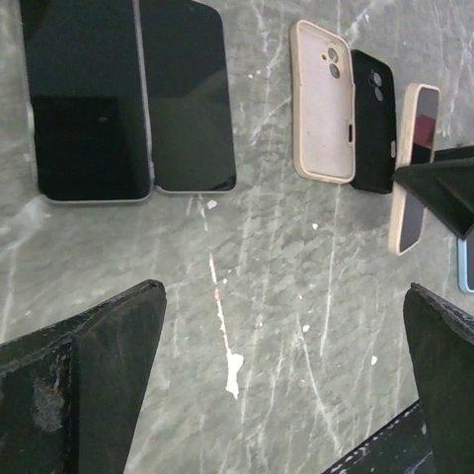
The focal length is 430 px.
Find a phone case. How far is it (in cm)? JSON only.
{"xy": [323, 71], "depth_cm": 42.4}
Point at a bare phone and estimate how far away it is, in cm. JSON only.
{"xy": [81, 35], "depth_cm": 26.5}
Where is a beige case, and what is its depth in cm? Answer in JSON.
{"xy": [413, 91], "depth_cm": 34.6}
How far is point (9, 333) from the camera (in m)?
0.235
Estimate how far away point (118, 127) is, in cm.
27.7
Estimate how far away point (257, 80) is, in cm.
37.1
